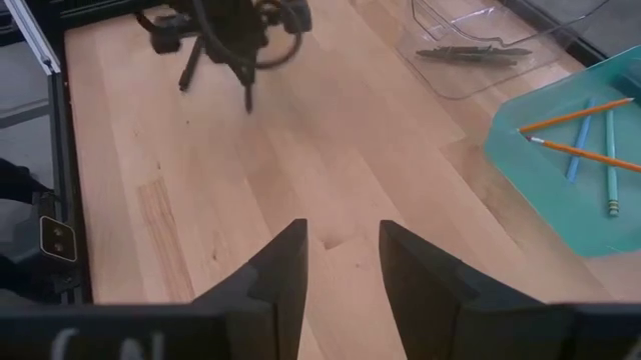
1. how far is the hand from the light blue pencil located at (579, 144) at the finger tips
44.0 centimeters
